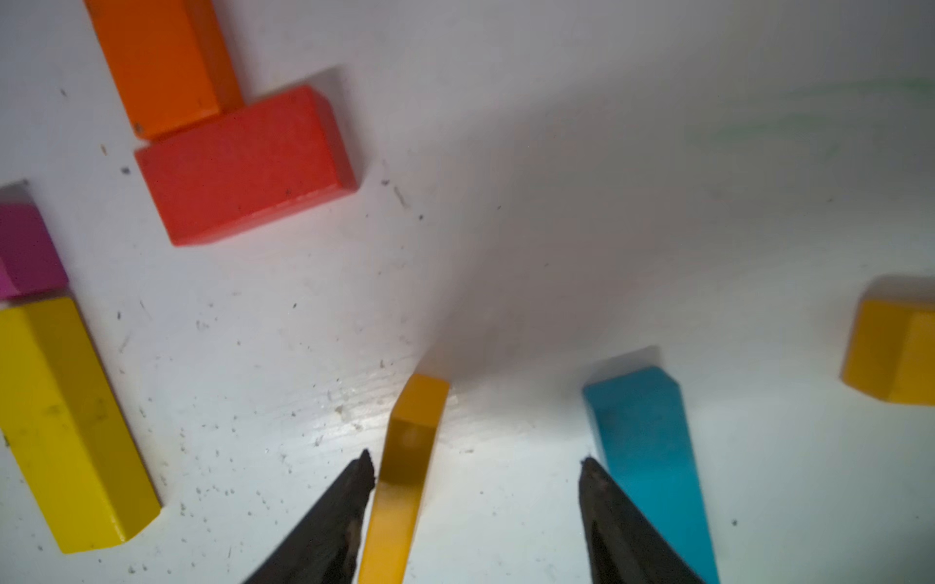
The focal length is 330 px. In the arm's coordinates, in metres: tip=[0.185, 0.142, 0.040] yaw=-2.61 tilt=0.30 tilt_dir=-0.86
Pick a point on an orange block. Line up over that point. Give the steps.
Orange block: at (162, 61)
Going straight down, the gripper lands at: (472, 412)
Error right in the picture ≈ -0.093 m
Error up in the picture ≈ 0.112 m
Picture right, in the arm's axes = (cos(yaw), sin(yaw)) = (cos(-2.61), sin(-2.61)) = (-0.862, -0.507)
Picture up, in the arm's axes = (-sin(yaw), cos(yaw)) = (0.507, -0.862)
Move = error right × picture right + error up × picture up = -0.093 × (-0.862, -0.507) + 0.112 × (0.507, -0.862) = (0.137, -0.049) m
Target = tip + move = (0.185, 0.142) + (0.137, -0.049) = (0.322, 0.093) m
Distance to move = √(0.137² + (-0.049)²) = 0.145 m
Lined up before the move (within 0.02 m)? 0.145 ≥ 0.02, so no
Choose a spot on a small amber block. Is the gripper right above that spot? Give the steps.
Small amber block: at (407, 455)
Going straight down, the gripper lands at: (472, 412)
Error right in the picture ≈ -0.019 m
Error up in the picture ≈ 0.004 m
Picture right, in the arm's axes = (cos(yaw), sin(yaw)) = (cos(-2.61), sin(-2.61)) = (-0.862, -0.507)
Picture up, in the arm's axes = (-sin(yaw), cos(yaw)) = (0.507, -0.862)
Move = error right × picture right + error up × picture up = -0.019 × (-0.862, -0.507) + 0.004 × (0.507, -0.862) = (0.018, 0.006) m
Target = tip + move = (0.185, 0.142) + (0.018, 0.006) = (0.203, 0.148) m
Distance to move = √(0.018² + 0.006²) = 0.019 m
Lined up (within 0.02 m)? 0.019 < 0.02, so yes
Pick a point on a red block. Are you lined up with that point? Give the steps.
Red block: at (242, 167)
Going straight down, the gripper lands at: (472, 412)
Error right in the picture ≈ -0.071 m
Error up in the picture ≈ 0.084 m
Picture right, in the arm's axes = (cos(yaw), sin(yaw)) = (cos(-2.61), sin(-2.61)) = (-0.862, -0.507)
Picture up, in the arm's axes = (-sin(yaw), cos(yaw)) = (0.507, -0.862)
Move = error right × picture right + error up × picture up = -0.071 × (-0.862, -0.507) + 0.084 × (0.507, -0.862) = (0.104, -0.036) m
Target = tip + move = (0.185, 0.142) + (0.104, -0.036) = (0.289, 0.106) m
Distance to move = √(0.104² + (-0.036)²) = 0.110 m
Lined up (within 0.02 m)? 0.110 ≥ 0.02, so no
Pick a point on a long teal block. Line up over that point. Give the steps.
Long teal block: at (648, 444)
Going straight down, the gripper lands at: (472, 412)
Error right in the picture ≈ 0.061 m
Error up in the picture ≈ -0.001 m
Picture right, in the arm's axes = (cos(yaw), sin(yaw)) = (cos(-2.61), sin(-2.61)) = (-0.862, -0.507)
Picture up, in the arm's axes = (-sin(yaw), cos(yaw)) = (0.507, -0.862)
Move = error right × picture right + error up × picture up = 0.061 × (-0.862, -0.507) + (-0.001) × (0.507, -0.862) = (-0.053, -0.030) m
Target = tip + move = (0.185, 0.142) + (-0.053, -0.030) = (0.132, 0.112) m
Distance to move = √((-0.053)² + (-0.030)²) = 0.061 m
Lined up before the move (within 0.02 m)? 0.061 ≥ 0.02, so no
